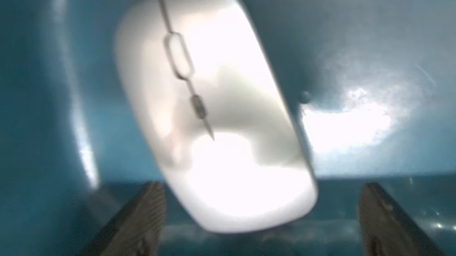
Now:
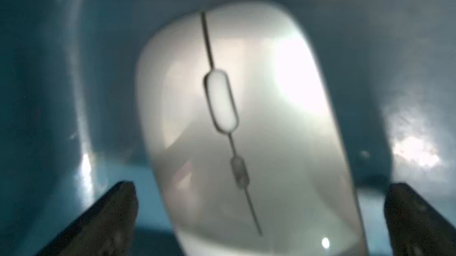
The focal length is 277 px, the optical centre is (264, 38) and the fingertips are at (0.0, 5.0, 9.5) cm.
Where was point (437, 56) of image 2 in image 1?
[352, 6]
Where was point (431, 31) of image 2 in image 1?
out of view
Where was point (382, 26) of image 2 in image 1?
out of view
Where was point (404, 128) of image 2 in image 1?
[331, 66]
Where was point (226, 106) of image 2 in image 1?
[183, 58]
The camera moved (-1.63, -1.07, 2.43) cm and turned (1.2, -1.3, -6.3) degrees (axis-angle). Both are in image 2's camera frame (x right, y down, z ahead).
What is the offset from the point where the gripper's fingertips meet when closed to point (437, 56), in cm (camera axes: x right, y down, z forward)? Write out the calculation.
Match in image 1: (352, 6)
Lens distortion: small
Without the rotation = (352, 6) rotated by (-1.2, 1.3, 6.3) degrees = (361, 22)
Parallax in x = 361 - 437 = -76 px
Pixels from centre = 361 - 264 = 97 px
Depth = (focal length · move right - pixels from centre · move ahead) / parallax = (277 · (-1.63) - 97 · 2.43) / (-76) = (-451.51 - 235.71) / (-76) = -687.22 / (-76) = 9.0 cm
Right of the camera = (x - centre x) · depth / focal length = (437 - 264) · 9.0 / 277 = 5.6 cm
Down from the camera = (y - centre y) · depth / focal length = (56 - 38) · 9.0 / 277 = 0.6 cm
From the fingertips = (right, down, depth) - fingertips = (5.6, 0.6, 9.0) - (0.0, 5.0, 9.5) = (5.6, -4.4, -0.5) cm
Between the fingers? no
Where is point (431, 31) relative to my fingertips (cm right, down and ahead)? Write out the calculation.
Match in image 1: out of view, so can't triangulate
Depth by eye ≈ 8.5 cm
Right of the camera = (x - centre x) · depth / focal length = (431 - 264) · 8.5 / 277 = 5.1 cm
Down from the camera = (y - centre y) · depth / focal length = (31 - 38) · 8.5 / 277 = -0.2 cm
From the fingertips = (right, down, depth) - fingertips = (5.1, -0.2, 8.5) - (0.0, 5.0, 9.5) = (5.1, -5.2, -1.0) cm
Between the fingers? no
